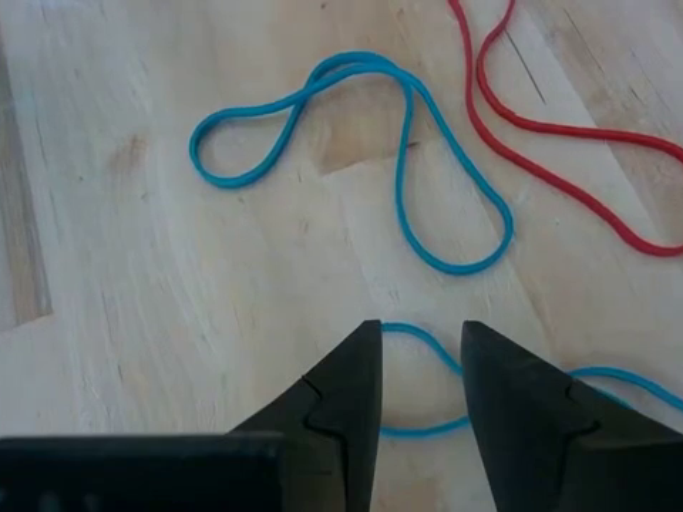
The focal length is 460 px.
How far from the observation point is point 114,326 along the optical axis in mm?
137

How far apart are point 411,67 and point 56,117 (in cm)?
12.0

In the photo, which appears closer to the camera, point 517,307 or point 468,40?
point 517,307

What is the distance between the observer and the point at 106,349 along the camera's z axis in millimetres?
136

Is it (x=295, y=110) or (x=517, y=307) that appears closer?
(x=517, y=307)

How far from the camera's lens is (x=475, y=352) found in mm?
89

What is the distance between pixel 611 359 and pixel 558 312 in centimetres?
1.9

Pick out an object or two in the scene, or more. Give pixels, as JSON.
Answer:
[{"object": "red band", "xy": [591, 157]}]

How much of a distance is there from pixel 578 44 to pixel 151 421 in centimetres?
17.8

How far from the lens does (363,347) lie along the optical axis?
8.8 cm

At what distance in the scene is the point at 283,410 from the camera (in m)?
0.065

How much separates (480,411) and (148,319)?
9.6 cm

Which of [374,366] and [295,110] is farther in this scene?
[295,110]

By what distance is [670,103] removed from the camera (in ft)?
0.465

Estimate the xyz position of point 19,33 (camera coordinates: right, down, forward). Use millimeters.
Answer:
(-113, -79, 173)

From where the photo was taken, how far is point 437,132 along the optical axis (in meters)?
0.146

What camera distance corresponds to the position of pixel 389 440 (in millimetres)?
121

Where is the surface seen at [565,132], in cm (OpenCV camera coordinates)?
(7.2, -3.9, 14.2)
